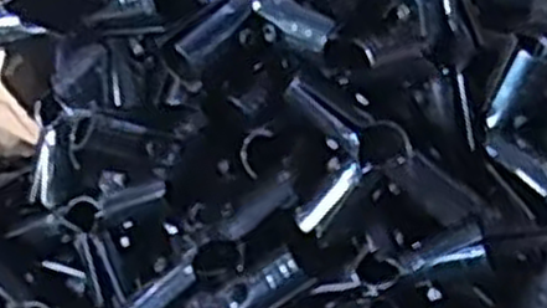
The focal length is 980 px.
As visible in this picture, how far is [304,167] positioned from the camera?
58.0cm

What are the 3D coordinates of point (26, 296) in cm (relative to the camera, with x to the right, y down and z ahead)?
(-15.3, 8.8, 62.8)

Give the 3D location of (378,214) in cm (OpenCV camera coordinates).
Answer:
(6.3, 3.6, 58.0)

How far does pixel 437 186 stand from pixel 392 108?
6.3 centimetres

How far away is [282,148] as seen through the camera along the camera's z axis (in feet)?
1.92

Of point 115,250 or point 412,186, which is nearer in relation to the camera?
point 412,186

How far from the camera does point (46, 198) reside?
2.171ft

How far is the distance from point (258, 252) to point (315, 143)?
7.4 cm

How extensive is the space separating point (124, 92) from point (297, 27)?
0.12 meters

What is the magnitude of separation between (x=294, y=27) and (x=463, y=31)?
110 millimetres

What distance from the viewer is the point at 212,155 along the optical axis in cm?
59.9

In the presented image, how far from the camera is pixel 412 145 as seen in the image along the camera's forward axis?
558mm

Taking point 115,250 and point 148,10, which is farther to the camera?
point 115,250

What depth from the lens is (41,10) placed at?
0.57 m

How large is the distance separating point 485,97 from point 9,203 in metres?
0.32

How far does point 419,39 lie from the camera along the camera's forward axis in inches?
23.30

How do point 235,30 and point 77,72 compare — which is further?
point 77,72

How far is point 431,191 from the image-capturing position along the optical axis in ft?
1.86

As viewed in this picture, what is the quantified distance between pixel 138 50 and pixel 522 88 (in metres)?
0.23

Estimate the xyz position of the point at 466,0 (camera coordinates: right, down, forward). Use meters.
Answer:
(0.123, -0.098, 0.615)

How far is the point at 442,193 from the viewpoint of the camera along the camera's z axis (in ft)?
1.85
